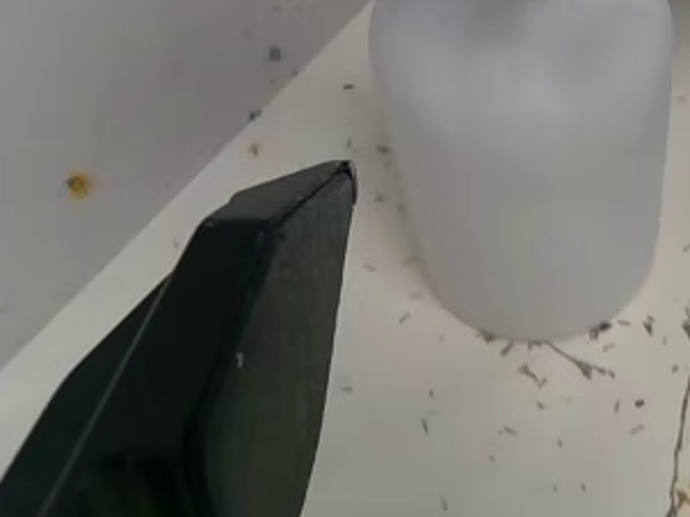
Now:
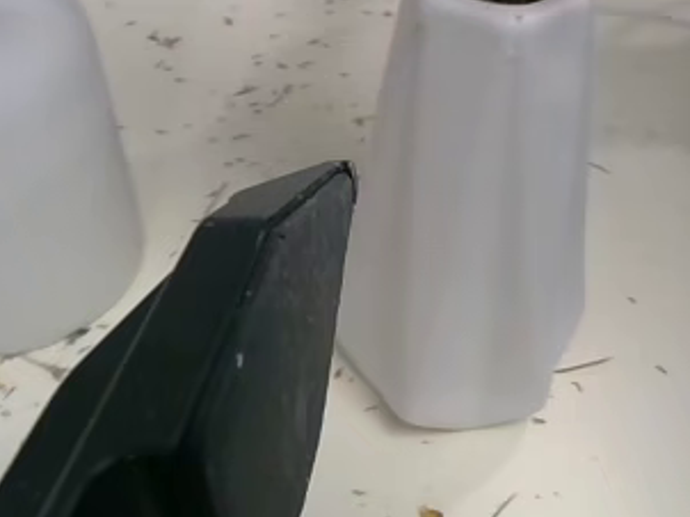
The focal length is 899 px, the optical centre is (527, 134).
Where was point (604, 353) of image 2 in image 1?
out of view
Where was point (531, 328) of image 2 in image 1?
out of view
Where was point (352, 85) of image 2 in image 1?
out of view
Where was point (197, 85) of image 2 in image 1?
[688, 54]
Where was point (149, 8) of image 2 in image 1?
out of view
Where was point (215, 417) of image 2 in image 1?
on the gripper
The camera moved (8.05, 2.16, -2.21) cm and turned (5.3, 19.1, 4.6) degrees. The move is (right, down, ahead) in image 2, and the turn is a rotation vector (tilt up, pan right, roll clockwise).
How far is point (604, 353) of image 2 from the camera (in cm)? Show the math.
Match in image 1: out of view, so can't triangulate
Depth by eye ≈ 29.6 cm
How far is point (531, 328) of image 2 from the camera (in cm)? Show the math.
Match in image 1: out of view, so can't triangulate
Depth by eye ≈ 24.4 cm
